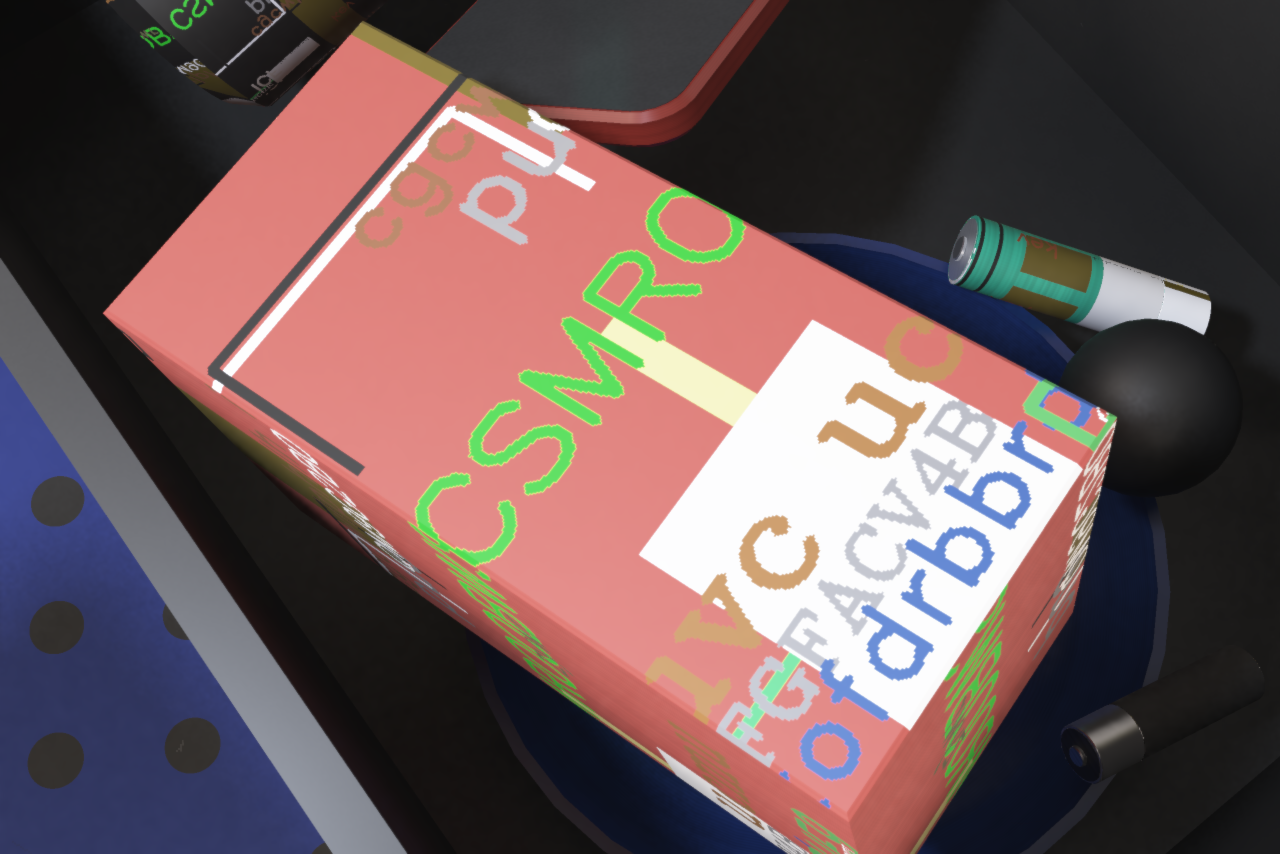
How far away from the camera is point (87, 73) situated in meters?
0.470

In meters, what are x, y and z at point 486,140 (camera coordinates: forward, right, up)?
(0.258, -0.025, 0.047)

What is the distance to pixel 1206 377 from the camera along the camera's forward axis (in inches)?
14.03

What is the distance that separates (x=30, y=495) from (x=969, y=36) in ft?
1.006

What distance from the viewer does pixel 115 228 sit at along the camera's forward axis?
0.454 m

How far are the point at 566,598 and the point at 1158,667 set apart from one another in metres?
0.208

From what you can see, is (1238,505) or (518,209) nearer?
(518,209)

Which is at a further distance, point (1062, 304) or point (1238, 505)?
point (1238, 505)

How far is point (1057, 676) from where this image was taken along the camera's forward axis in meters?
0.398

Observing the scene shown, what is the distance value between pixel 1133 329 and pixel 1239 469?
94mm

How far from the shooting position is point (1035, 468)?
0.715 feet

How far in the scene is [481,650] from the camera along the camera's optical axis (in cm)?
37.4

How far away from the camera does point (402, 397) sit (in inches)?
9.47

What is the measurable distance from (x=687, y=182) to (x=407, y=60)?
0.201 metres

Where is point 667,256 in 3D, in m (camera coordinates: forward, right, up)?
(0.243, 0.004, 0.026)

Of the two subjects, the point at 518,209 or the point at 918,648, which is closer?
the point at 918,648

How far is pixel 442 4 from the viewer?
1.576ft
